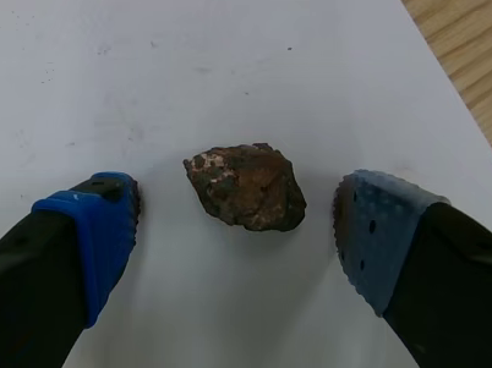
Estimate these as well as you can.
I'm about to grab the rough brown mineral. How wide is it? 0.021 metres
